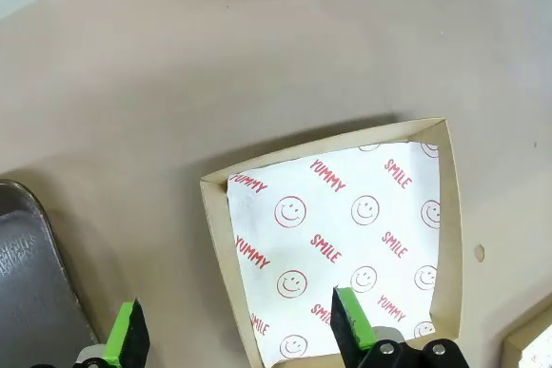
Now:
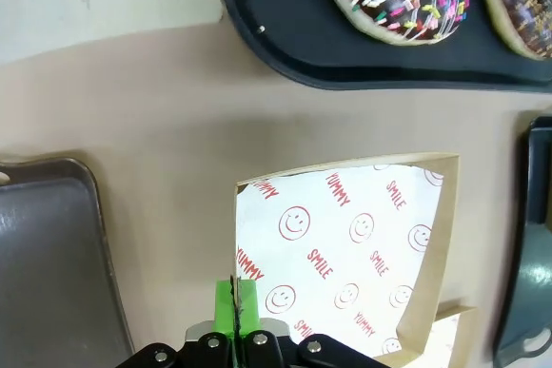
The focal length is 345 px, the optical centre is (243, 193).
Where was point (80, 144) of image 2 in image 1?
[23, 156]
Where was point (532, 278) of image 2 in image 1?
out of view
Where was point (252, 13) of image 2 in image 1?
out of view
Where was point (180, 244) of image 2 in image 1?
[200, 283]
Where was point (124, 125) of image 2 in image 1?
[79, 114]
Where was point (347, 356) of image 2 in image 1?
on the gripper
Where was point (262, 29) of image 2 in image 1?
out of view
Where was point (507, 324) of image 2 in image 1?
out of view
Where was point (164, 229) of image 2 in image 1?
[170, 264]
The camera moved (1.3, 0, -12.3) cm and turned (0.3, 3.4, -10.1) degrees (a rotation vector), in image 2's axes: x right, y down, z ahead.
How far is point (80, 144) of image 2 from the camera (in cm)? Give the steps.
Same point in image 1: (23, 156)
Lens distortion: too large to triangulate
Estimated depth: about 29.6 cm
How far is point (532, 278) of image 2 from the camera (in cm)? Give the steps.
Same point in image 1: out of view, so can't triangulate
Estimated depth: about 37.6 cm
